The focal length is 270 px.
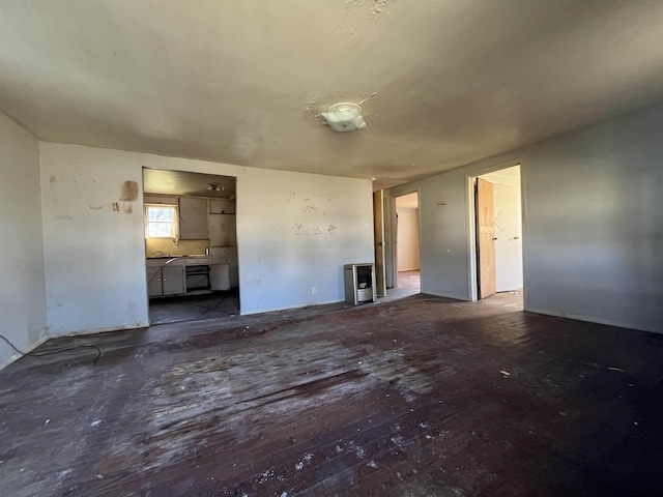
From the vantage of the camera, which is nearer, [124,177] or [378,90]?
[378,90]

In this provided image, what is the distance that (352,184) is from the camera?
17.6 feet

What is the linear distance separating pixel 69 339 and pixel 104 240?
127cm

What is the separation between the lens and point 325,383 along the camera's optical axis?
206cm

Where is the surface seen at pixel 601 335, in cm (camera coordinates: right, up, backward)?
(295, -96, -291)

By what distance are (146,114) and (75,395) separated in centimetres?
250

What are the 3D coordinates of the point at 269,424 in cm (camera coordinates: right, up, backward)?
(-37, -106, -161)

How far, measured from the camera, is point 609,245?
126 inches

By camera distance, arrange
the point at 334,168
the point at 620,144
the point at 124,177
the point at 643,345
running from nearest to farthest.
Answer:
the point at 643,345 < the point at 620,144 < the point at 124,177 < the point at 334,168

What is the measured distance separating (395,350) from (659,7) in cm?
298

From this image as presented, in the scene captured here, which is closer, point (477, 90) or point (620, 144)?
point (477, 90)

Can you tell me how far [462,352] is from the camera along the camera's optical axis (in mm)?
2568

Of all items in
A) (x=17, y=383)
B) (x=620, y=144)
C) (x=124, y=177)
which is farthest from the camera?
(x=124, y=177)

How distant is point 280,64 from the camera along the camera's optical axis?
6.35ft

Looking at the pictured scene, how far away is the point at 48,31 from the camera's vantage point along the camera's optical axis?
1589mm

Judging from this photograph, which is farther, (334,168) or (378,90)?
(334,168)

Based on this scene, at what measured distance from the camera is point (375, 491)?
1128 millimetres

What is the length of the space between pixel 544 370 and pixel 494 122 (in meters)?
2.55

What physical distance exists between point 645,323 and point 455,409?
302 centimetres

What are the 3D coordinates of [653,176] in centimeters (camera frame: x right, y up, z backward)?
(349, 78, -288)

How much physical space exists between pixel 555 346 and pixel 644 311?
1324 millimetres

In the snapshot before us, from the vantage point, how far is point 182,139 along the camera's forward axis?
3256 mm

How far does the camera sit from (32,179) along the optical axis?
3.10 meters
